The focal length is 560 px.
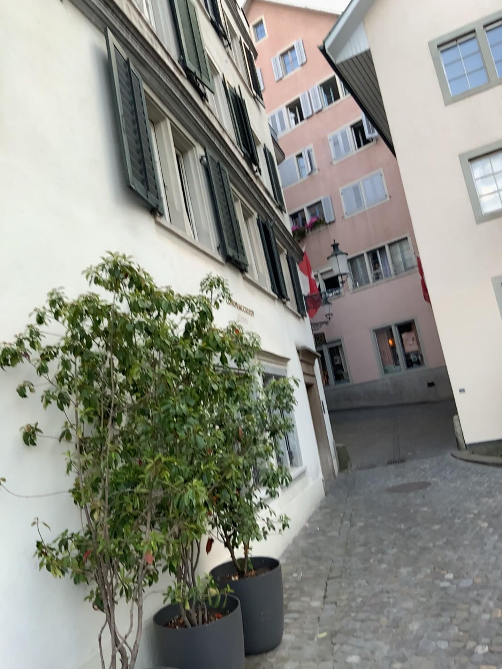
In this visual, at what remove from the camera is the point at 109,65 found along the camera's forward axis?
472cm

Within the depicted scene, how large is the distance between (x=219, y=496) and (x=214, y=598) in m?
0.82

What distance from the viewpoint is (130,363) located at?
2695 millimetres

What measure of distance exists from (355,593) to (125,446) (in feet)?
9.27

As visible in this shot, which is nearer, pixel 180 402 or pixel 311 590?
pixel 180 402

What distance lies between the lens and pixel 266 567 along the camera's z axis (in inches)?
160

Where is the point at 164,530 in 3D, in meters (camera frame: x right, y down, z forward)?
(-0.40, 0.92, 2.60)

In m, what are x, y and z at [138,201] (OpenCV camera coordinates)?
(-0.95, -1.10, 4.71)

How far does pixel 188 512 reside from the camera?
8.38ft

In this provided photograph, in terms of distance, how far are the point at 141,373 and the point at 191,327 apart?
430mm

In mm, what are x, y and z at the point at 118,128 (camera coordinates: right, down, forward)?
(-1104, -1682, 4602)

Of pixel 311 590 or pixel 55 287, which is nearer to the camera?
pixel 55 287

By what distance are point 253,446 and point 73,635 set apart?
4.66ft

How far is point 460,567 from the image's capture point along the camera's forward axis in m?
4.79

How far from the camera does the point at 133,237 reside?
4.48 metres

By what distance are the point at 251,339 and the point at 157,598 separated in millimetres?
1637

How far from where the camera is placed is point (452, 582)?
14.8ft

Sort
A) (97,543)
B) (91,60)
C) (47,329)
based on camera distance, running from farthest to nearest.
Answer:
(91,60)
(47,329)
(97,543)

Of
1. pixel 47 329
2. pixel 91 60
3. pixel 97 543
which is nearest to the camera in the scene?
pixel 97 543

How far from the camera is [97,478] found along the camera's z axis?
2799mm

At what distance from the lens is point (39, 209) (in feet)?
11.3

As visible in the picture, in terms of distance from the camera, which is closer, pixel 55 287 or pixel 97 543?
pixel 97 543

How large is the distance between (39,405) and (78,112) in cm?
227
